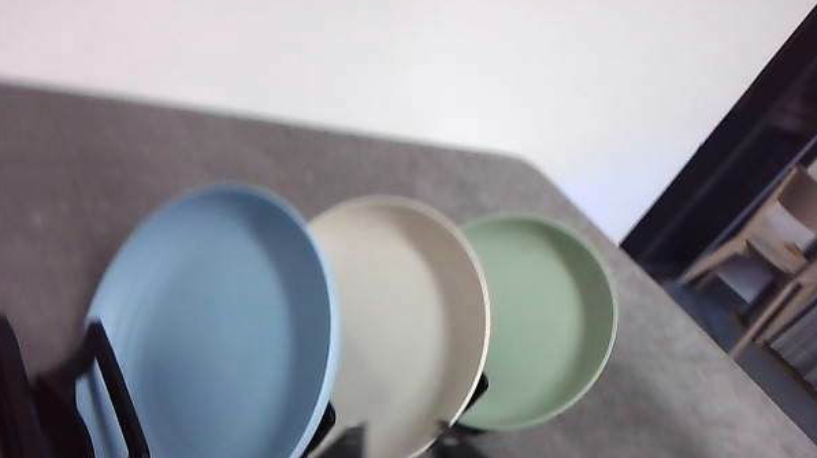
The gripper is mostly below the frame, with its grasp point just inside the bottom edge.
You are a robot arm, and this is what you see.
tool-frame planar gripper move to the rack seen at (33,453):
0.182 metres to the left, then 0.100 metres down
L/R of the blue plate seen at (212,352) w.r.t. gripper:
left
the blue plate seen at (212,352) depth estimate:
0.388 metres
